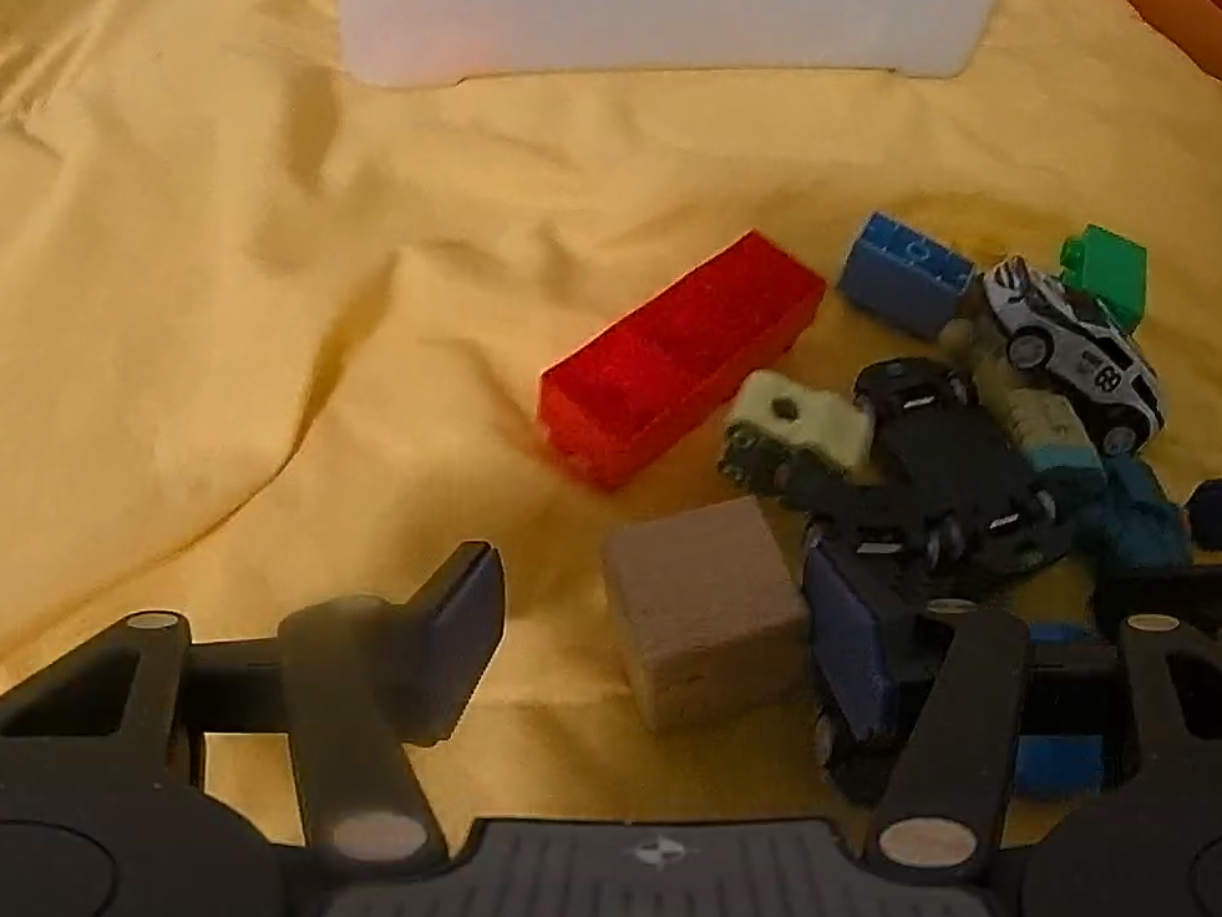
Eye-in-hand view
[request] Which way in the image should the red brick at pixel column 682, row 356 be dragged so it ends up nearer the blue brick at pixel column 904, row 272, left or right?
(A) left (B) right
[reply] (B) right
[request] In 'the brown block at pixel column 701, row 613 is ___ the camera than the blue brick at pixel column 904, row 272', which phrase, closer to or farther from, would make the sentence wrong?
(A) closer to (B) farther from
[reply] (B) farther from
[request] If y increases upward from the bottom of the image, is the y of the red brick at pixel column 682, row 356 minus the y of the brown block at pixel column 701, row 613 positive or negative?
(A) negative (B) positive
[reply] (B) positive
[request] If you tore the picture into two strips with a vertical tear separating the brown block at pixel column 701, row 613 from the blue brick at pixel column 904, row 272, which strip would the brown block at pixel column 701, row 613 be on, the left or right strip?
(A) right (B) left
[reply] (B) left
